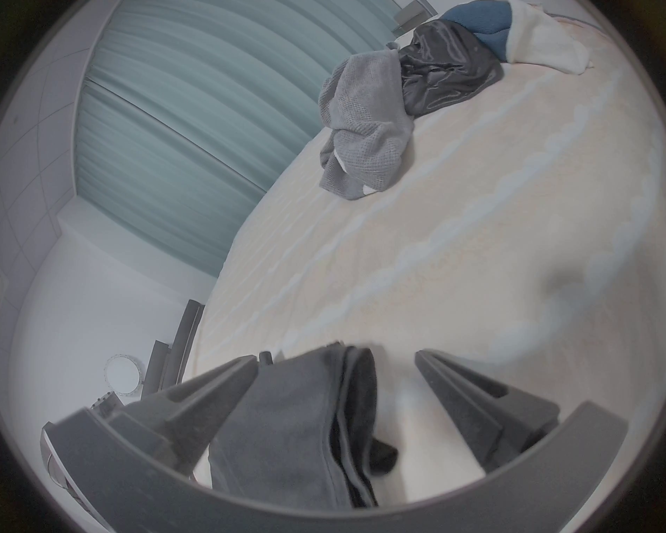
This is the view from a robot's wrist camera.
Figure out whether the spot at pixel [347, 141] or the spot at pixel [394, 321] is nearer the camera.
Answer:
the spot at pixel [394, 321]
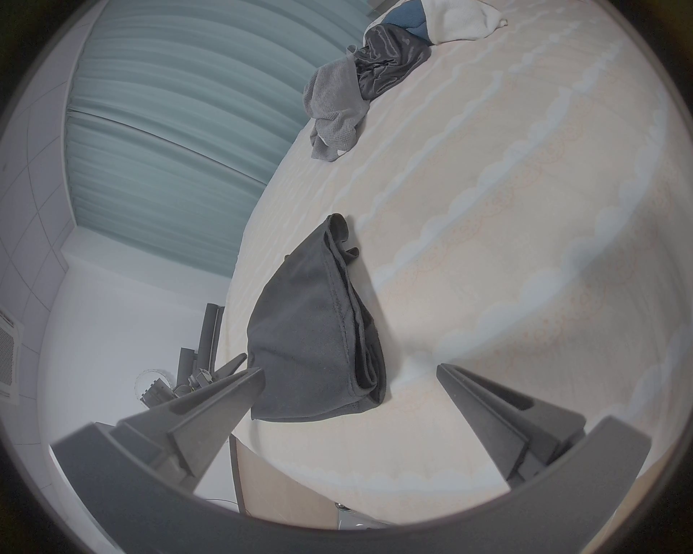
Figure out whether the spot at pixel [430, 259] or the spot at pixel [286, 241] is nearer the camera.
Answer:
the spot at pixel [430, 259]
